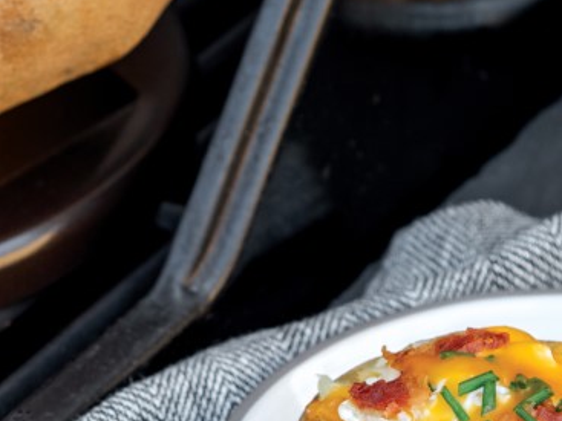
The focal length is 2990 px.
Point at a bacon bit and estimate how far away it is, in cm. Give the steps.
Location: (469, 342)
Edges: (431, 346), (507, 336)
Span in the image = √((507 - 431)² + (346 - 336)²) = 77 px
True span ≈ 1.9 cm
Depth = focal length · true span / span in the image = 2990 · 1.9 / 77 = 73.8 cm
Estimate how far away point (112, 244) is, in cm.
86.4
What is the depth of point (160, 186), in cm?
87.7
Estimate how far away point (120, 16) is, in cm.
84.4
